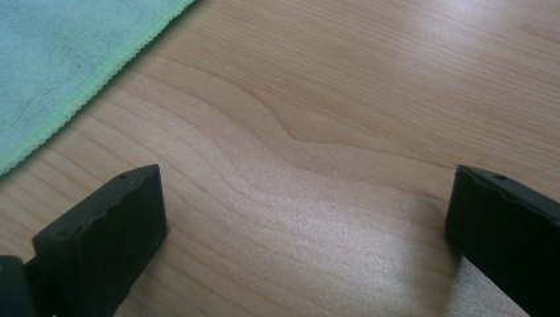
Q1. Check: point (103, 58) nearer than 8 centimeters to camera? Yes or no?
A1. no

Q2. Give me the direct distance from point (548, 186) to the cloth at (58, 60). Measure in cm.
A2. 20.9 centimeters or so.

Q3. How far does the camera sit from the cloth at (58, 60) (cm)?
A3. Close to 13.0 centimeters.

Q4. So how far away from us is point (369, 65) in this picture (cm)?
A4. It's 12.9 centimeters away.

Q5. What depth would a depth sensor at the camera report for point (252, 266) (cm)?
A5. Maybe 9.2 centimeters.

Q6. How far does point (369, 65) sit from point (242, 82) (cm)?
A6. The distance is about 5.7 centimeters.

